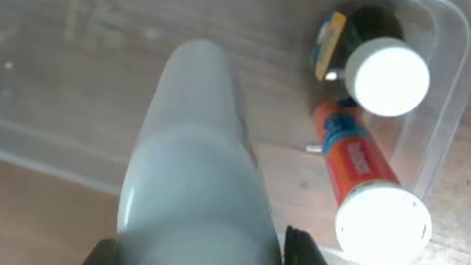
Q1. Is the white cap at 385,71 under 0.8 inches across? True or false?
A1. False.

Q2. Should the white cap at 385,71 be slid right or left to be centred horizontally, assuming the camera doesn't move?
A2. Left.

